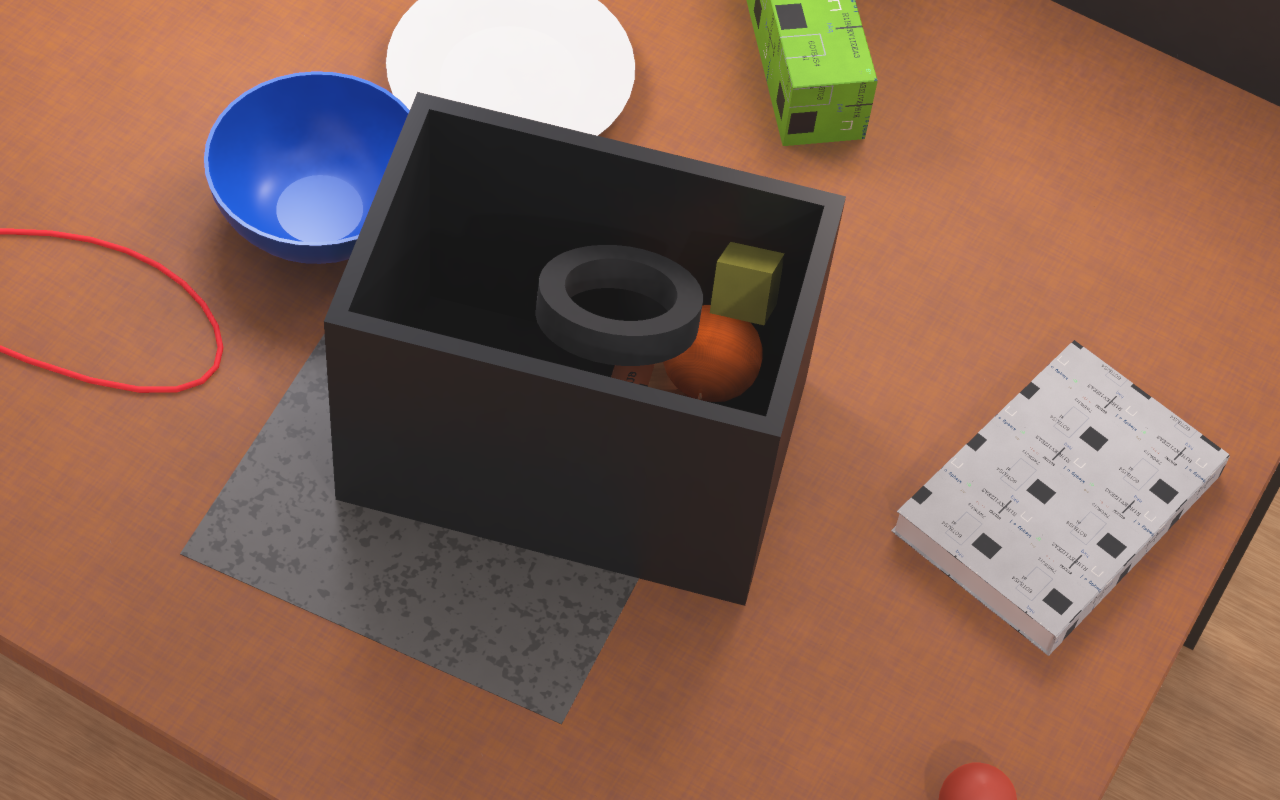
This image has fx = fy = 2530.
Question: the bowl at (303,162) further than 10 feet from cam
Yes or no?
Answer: No

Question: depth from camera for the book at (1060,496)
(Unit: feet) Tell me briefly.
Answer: It's about 5.9 feet away.

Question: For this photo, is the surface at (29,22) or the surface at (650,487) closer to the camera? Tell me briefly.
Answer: The surface at (650,487) is in front.

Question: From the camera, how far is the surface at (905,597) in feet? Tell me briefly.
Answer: About 5.9 feet from the camera.

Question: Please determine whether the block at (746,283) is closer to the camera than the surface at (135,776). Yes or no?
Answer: Yes

